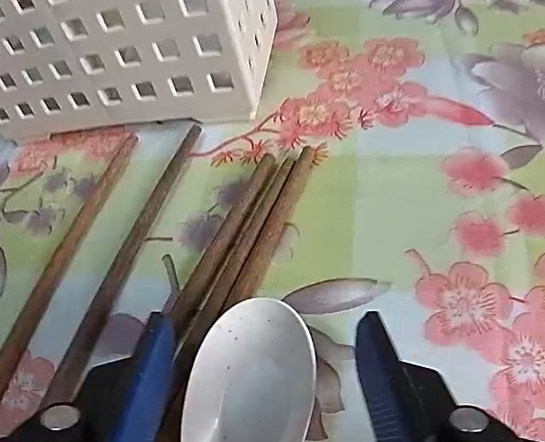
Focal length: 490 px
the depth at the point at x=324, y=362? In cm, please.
roughly 13.5 centimeters
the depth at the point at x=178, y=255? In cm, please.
roughly 16.9 centimeters
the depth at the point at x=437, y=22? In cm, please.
roughly 22.5 centimeters
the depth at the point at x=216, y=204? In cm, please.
roughly 17.9 centimeters
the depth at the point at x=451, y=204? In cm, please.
roughly 15.8 centimeters
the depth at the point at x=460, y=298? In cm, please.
roughly 13.8 centimeters
